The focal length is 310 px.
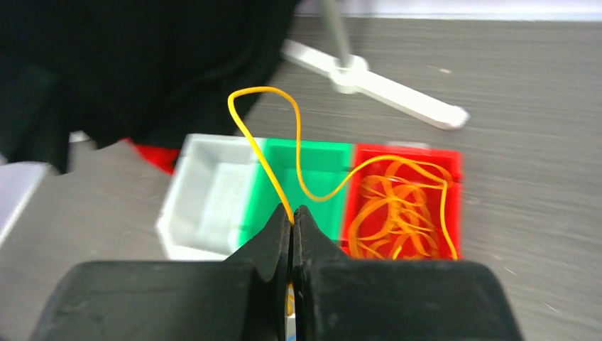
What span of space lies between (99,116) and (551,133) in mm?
569

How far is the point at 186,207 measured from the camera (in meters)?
0.441

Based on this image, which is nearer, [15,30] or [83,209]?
[15,30]

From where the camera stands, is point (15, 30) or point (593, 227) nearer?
point (15, 30)

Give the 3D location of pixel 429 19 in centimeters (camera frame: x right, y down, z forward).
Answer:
(22.5, -26.2, 51.6)

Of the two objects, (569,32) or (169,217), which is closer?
(169,217)

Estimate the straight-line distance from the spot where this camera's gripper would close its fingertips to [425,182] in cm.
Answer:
26.6

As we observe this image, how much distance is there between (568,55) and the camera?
43.0 cm

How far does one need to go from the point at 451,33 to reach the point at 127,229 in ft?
2.051

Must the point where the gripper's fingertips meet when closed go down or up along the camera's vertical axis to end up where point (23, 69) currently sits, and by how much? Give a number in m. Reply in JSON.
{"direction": "up", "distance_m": 0.109}

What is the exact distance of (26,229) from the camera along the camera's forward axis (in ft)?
1.878

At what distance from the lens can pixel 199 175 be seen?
1.527ft

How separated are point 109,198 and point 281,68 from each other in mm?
388

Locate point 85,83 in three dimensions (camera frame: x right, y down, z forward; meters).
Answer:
(-0.220, -0.094, 0.316)

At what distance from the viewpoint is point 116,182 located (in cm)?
55.8

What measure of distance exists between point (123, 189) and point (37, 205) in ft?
0.654

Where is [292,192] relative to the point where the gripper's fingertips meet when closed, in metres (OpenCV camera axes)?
(-0.005, 0.009, 0.306)

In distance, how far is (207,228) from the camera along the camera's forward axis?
0.472 metres

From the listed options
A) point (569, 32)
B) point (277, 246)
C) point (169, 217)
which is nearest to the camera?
point (277, 246)

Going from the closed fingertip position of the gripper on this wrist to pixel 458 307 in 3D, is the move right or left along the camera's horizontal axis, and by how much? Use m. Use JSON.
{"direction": "right", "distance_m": 0.020}

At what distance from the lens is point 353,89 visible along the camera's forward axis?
19.34 inches

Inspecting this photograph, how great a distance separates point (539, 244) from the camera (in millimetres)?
353

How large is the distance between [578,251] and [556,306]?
6.8 centimetres

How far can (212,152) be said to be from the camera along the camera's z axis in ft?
1.543

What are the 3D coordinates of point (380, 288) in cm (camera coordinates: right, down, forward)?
(0.9, 1.2, 3.3)

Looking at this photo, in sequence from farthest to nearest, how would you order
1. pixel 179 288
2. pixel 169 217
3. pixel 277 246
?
pixel 169 217 → pixel 277 246 → pixel 179 288
